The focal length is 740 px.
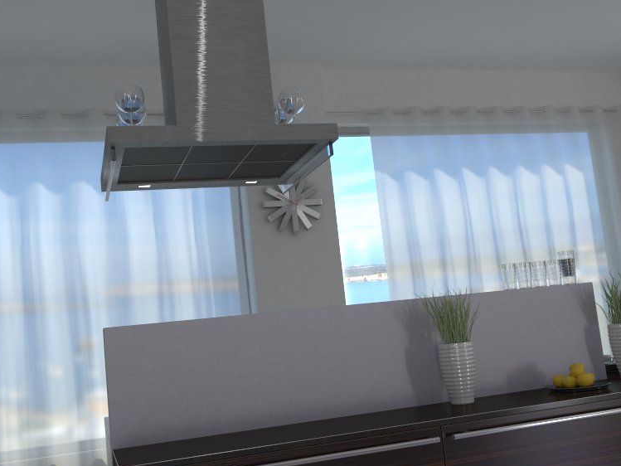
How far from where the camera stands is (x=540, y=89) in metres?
7.21

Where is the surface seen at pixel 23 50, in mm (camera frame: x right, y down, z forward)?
(-2136, -1361, 5478)

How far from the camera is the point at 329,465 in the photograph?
2440mm

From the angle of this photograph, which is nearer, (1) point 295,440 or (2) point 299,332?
(1) point 295,440

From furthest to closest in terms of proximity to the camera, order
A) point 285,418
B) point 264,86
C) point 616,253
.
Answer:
point 616,253, point 264,86, point 285,418

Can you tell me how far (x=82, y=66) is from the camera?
19.4 feet

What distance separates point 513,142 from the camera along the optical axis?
6974mm

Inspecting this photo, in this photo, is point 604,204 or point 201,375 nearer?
point 201,375

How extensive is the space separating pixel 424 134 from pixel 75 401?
12.1ft

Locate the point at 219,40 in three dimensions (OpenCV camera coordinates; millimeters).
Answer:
(-389, -821, 3139)

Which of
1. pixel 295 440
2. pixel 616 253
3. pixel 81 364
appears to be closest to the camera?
pixel 295 440

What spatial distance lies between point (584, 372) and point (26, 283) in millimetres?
4011

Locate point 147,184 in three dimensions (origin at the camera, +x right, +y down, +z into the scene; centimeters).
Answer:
(-83, -25, 373)

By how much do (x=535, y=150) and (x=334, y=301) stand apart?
250cm

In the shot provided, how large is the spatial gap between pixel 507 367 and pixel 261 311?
2.93 metres

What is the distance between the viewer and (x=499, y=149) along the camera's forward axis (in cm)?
685

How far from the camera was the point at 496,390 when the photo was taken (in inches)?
126

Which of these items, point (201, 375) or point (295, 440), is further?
point (201, 375)

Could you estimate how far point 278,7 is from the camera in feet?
17.1

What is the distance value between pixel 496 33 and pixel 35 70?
3.75m

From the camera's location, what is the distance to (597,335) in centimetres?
339

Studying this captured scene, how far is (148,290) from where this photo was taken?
5.70m

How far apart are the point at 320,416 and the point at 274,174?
1405 mm
